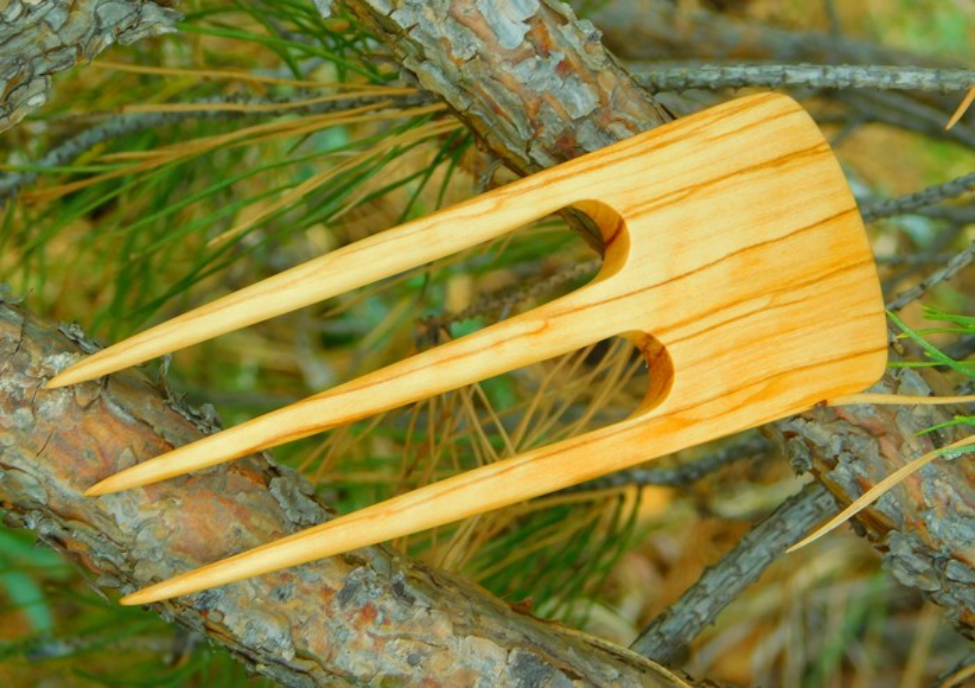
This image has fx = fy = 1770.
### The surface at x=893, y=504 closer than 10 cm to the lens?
no

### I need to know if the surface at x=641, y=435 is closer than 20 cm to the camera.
no

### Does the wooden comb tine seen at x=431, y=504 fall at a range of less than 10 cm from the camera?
no

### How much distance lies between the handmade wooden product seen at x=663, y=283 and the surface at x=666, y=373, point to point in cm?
1.4 cm

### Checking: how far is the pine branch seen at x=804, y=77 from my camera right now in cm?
30.0 cm

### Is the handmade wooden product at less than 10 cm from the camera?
no

